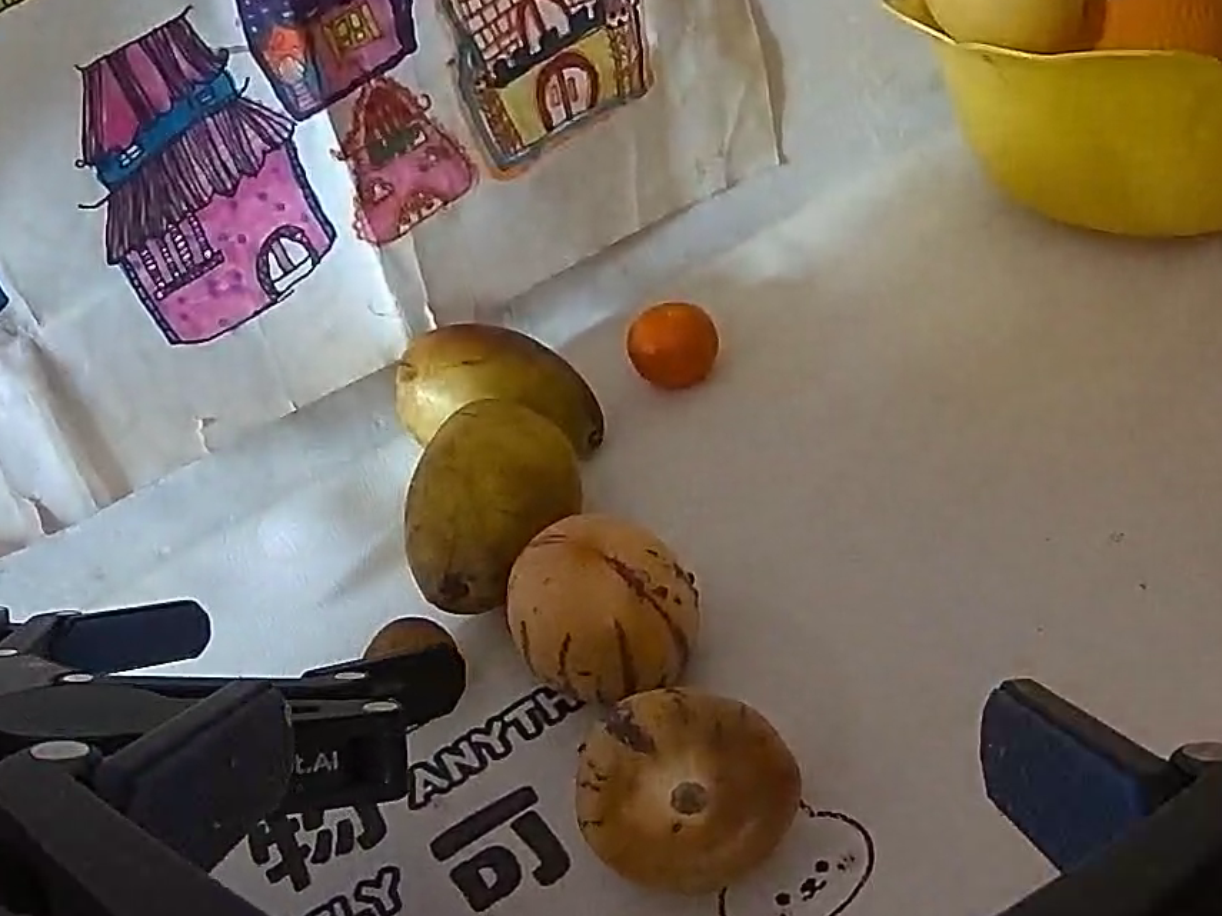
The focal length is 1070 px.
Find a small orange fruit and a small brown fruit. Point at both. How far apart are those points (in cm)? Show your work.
Small orange fruit: pixel (675, 340), depth ≈ 38.7 cm
Small brown fruit: pixel (691, 785), depth ≈ 22.1 cm
Offset across the image ≈ 10.9 cm
Depth offset = 38.7 - 22.1 = 16.6 cm
Total distance = sqrt(offset across the image^2 + depth offset^2) = sqrt(10.9^2 + 16.6^2) = 19.9 cm
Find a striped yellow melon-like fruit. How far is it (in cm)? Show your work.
Pixel: (603, 610)
Opposite edges: (506, 608), (699, 608)
Size in the image = 699 - 506 = 193 px
Physical size ≈ 5.1 cm
Depth = focal length * physical size / size in the image = 1070 * 5.1 / 193 = 28.3 cm
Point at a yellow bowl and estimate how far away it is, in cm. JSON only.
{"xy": [1104, 140], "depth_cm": 34.5}
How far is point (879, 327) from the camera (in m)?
0.392
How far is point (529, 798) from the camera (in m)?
0.272
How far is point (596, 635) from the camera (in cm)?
26.5
